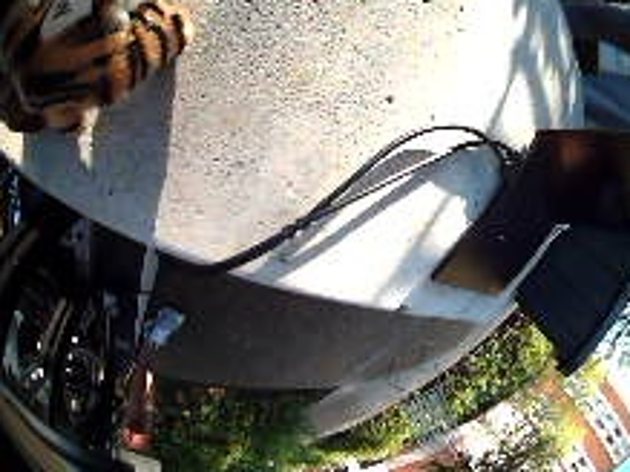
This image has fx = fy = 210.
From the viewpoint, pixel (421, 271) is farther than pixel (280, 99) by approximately 14.8 centimeters.
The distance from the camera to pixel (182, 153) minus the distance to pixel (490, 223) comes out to -10.1 centimeters.
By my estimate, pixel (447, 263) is 24.7 centimeters from the camera.
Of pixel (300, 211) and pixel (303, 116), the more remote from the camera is pixel (300, 211).
